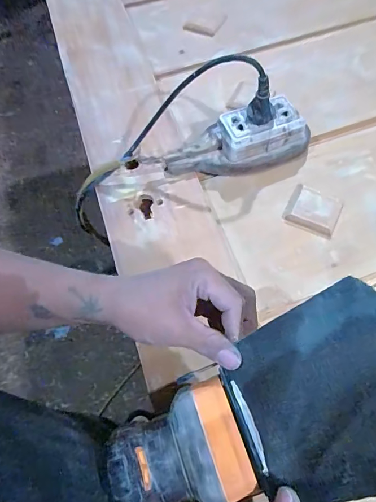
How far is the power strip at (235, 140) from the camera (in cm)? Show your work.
Endpoints: (162, 164), (306, 122)
Actual span ≈ 20.3 cm
Span in pixels = √((306 − 162)² + (164 − 122)²) = 150 px
Focal length ≈ 370 px
Distance = focal length × actual span / span in pixels = 370 × 20.3 / 150 = 50.1 cm
